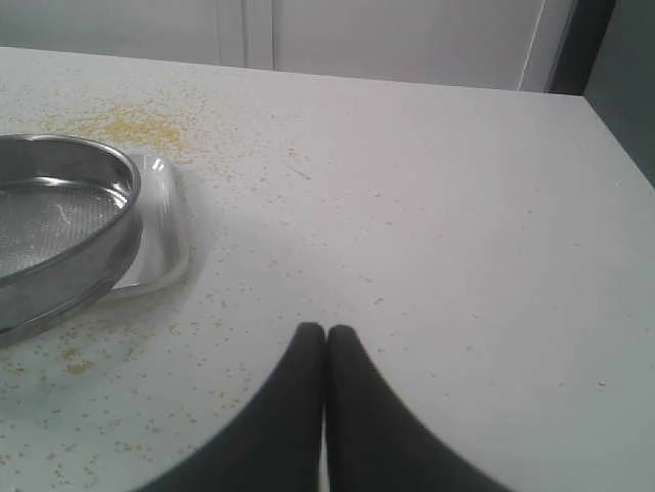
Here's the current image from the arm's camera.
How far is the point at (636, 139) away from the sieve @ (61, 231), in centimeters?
84.2 centimeters
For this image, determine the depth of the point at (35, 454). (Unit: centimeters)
26.2 centimeters
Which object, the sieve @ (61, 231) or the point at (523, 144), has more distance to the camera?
the point at (523, 144)
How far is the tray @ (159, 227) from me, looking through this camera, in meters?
0.412 meters
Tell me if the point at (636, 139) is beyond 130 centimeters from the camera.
no
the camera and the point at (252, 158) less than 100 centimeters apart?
yes
